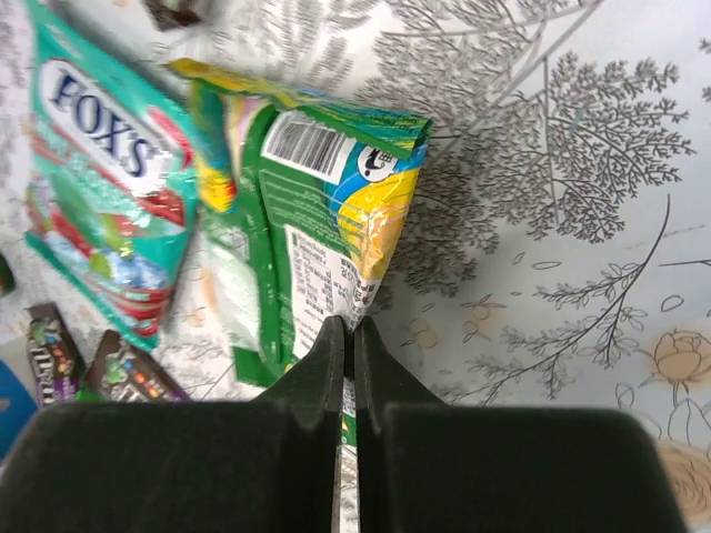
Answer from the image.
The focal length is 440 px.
Between the surface at column 3, row 183 and the surface at column 646, row 164, the object deeper in the scene is the surface at column 3, row 183.
Measured from the camera, the surface at column 463, row 32 is 5.4 inches away.
The surface at column 570, row 31 appears at a camera distance of 4.9 inches.
distance from the surface at column 646, row 164 to the surface at column 307, row 400 is roughly 4.7 inches
Seen from the camera, the surface at column 567, row 91 lies further off than the surface at column 307, row 400 by about 2.0 inches.
The surface at column 570, row 31 lies at a distance from the surface at column 3, row 183 of about 16.4 inches.
